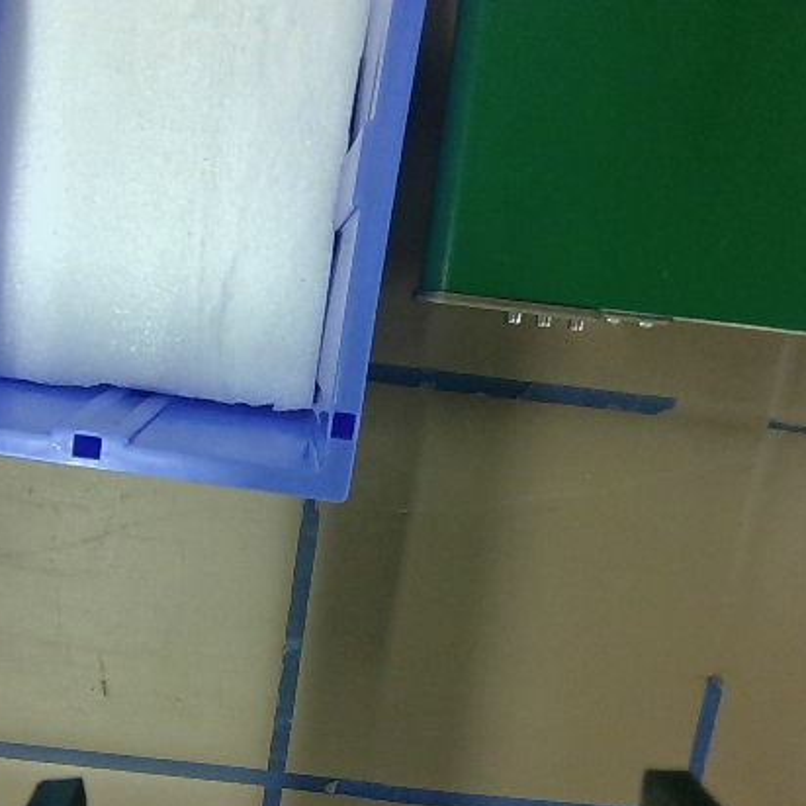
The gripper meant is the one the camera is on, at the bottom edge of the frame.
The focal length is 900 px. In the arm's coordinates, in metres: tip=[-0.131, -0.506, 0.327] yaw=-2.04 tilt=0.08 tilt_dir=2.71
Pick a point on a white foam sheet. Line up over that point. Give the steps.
White foam sheet: at (167, 135)
Where the gripper would land: (308, 468)
Offset right in the picture ≈ -0.066 m
Offset up in the picture ≈ 0.164 m
Picture right, in the arm's axes = (cos(yaw), sin(yaw)) = (cos(-2.04), sin(-2.04)) = (-0.452, -0.892)
Picture up, in the arm's axes = (-sin(yaw), cos(yaw)) = (0.892, -0.452)
Move = offset right × picture right + offset up × picture up = -0.066 × (-0.452, -0.892) + 0.164 × (0.892, -0.452) = (0.176, -0.015) m
Goal = tip + move = (-0.131, -0.506) + (0.176, -0.015) = (0.045, -0.521) m
Distance to move = √(0.176² + (-0.015)²) = 0.177 m
Lined up before the move (within 0.02 m)? 0.177 ≥ 0.02, so no
